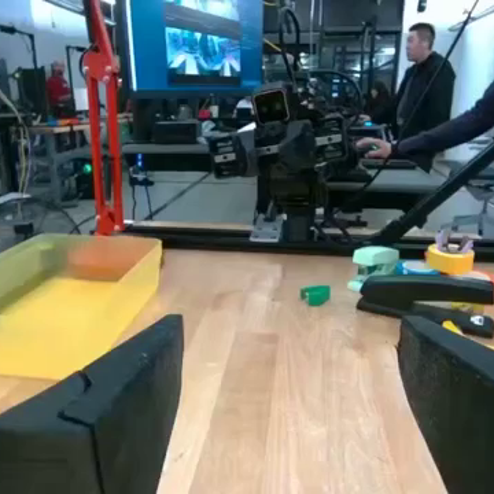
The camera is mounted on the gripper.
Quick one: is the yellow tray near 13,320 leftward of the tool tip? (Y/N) Y.
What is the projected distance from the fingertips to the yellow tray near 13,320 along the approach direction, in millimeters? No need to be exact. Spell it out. Two hundred fifty millimetres.
